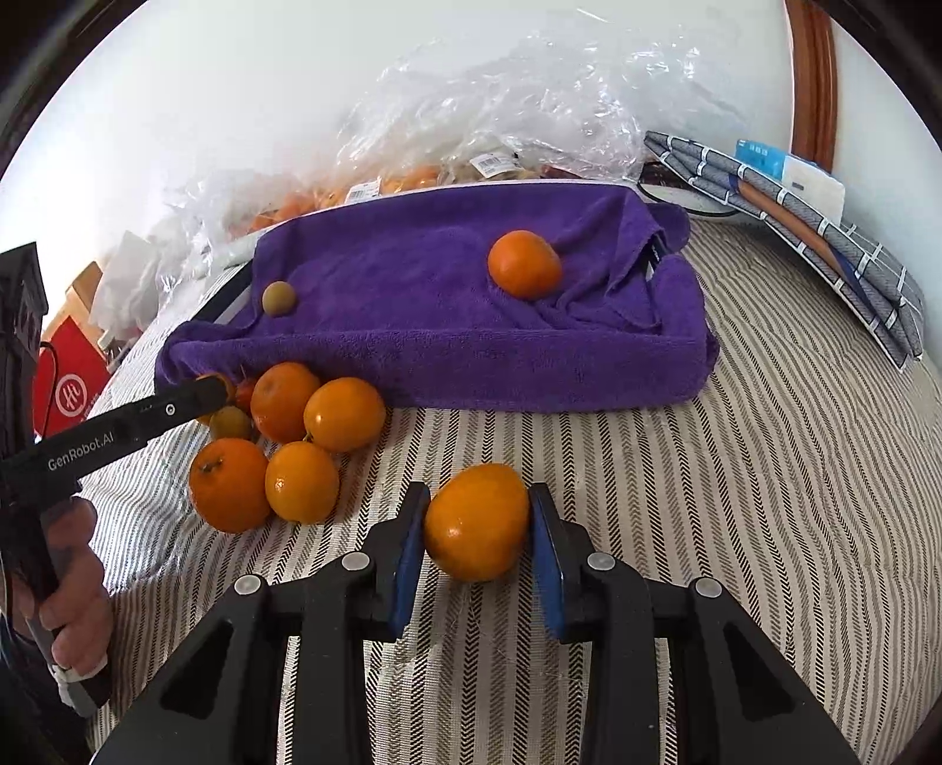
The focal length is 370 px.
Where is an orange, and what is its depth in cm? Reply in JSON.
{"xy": [476, 521], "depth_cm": 9.7}
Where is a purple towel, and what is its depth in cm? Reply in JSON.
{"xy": [400, 306], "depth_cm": 21.6}
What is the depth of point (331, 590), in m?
0.066
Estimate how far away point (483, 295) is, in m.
0.208
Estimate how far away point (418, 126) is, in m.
0.349
